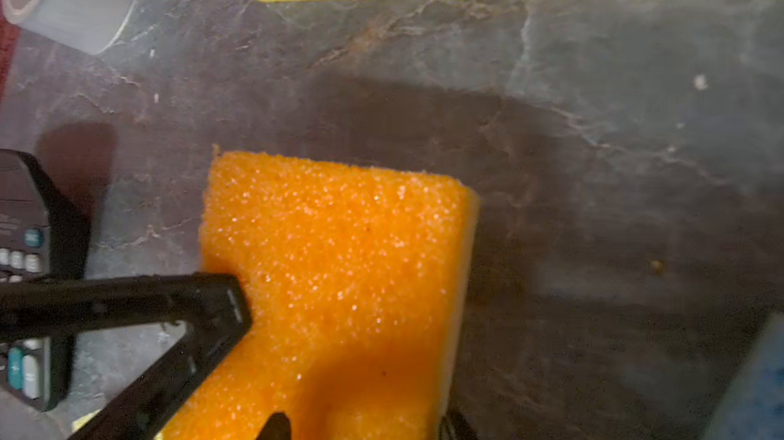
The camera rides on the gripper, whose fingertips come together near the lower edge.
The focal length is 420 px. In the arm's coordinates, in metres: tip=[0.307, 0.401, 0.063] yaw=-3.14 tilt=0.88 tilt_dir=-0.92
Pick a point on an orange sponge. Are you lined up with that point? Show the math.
Orange sponge: at (343, 246)
Spot straight below the gripper: (353, 437)
Gap right in the picture ≈ 0.000 m
Gap up in the picture ≈ 0.040 m
Picture right, in the arm's axes = (cos(yaw), sin(yaw)) = (cos(-3.14), sin(-3.14)) = (-1.000, -0.002)
Picture up, in the arm's axes = (-sin(yaw), cos(yaw)) = (0.002, -1.000)
Move = gap right × picture right + gap up × picture up = 0.000 × (-1.000, -0.002) + 0.040 × (0.002, -1.000) = (0.000, -0.040) m
Target = tip + move = (0.307, 0.401) + (0.000, -0.040) = (0.307, 0.361) m
Distance to move = √(0.000² + (-0.040)²) = 0.040 m
Lined up (within 0.02 m)? 0.040 ≥ 0.02, so no
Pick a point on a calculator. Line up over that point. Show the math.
Calculator: at (32, 230)
Spot straight below the gripper: (353, 437)
Gap right in the picture ≈ -0.238 m
Gap up in the picture ≈ 0.061 m
Picture right, in the arm's axes = (cos(yaw), sin(yaw)) = (cos(-3.14), sin(-3.14)) = (-1.000, -0.002)
Picture up, in the arm's axes = (-sin(yaw), cos(yaw)) = (0.002, -1.000)
Move = gap right × picture right + gap up × picture up = -0.238 × (-1.000, -0.002) + 0.061 × (0.002, -1.000) = (0.238, -0.061) m
Target = tip + move = (0.307, 0.401) + (0.238, -0.061) = (0.545, 0.340) m
Distance to move = √(0.238² + (-0.061)²) = 0.246 m
Lined up before moving (within 0.02 m)? 0.246 ≥ 0.02, so no
